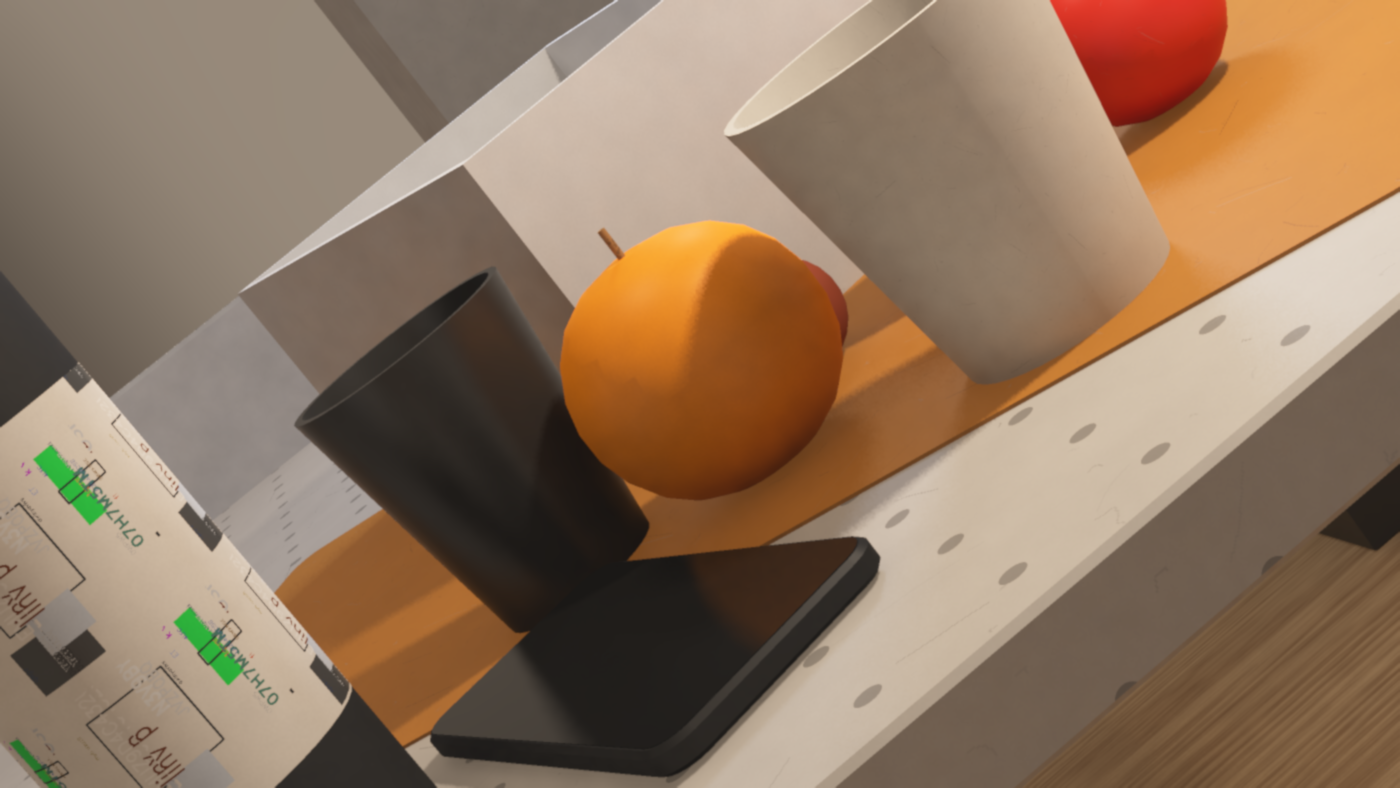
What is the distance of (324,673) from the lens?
1.866 feet

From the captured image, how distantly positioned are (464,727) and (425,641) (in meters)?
0.155

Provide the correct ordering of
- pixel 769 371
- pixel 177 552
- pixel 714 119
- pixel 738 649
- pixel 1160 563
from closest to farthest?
pixel 1160 563, pixel 738 649, pixel 177 552, pixel 769 371, pixel 714 119

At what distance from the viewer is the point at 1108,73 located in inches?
26.48

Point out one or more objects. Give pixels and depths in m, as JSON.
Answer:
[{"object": "phone", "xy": [655, 658], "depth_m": 0.540}]

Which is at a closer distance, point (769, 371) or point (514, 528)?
point (769, 371)

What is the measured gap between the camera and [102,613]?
531 mm

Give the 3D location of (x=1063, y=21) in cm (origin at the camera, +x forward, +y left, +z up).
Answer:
(67.5, -11.2, 11.4)

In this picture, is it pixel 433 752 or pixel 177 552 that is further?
pixel 433 752

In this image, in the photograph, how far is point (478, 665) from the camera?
678 millimetres

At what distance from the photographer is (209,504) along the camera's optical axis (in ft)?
7.752

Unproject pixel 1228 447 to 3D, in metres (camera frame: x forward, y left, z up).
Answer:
(0.448, -0.108, -0.011)

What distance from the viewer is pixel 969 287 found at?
557 millimetres

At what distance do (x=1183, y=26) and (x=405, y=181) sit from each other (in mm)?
458

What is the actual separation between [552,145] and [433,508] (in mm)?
148

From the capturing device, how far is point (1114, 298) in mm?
559

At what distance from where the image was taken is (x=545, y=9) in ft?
11.845

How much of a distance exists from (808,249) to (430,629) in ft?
0.615
